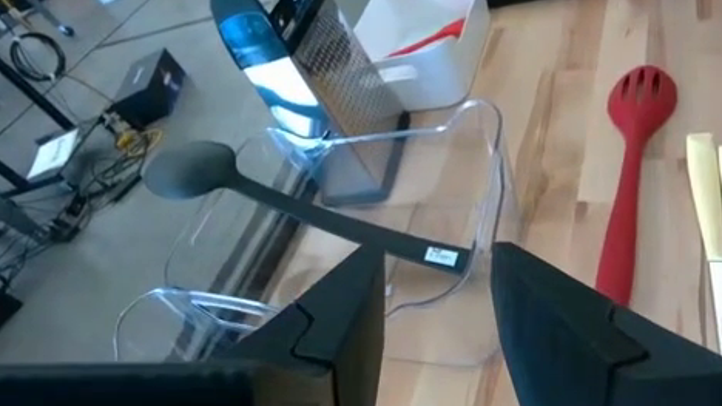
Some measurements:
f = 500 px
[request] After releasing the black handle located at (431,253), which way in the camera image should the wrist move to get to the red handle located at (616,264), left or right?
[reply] right
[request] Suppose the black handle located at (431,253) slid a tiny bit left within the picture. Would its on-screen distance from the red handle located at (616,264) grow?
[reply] yes
